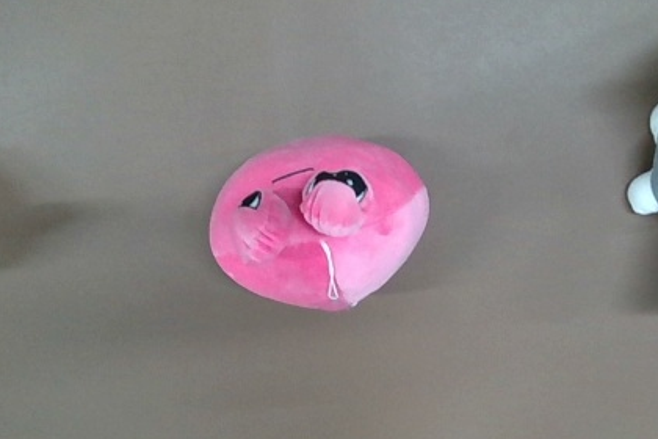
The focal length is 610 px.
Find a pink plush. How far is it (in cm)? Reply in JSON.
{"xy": [318, 218], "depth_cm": 42.1}
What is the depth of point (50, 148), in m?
0.59
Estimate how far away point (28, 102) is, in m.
0.58
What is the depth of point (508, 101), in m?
0.58
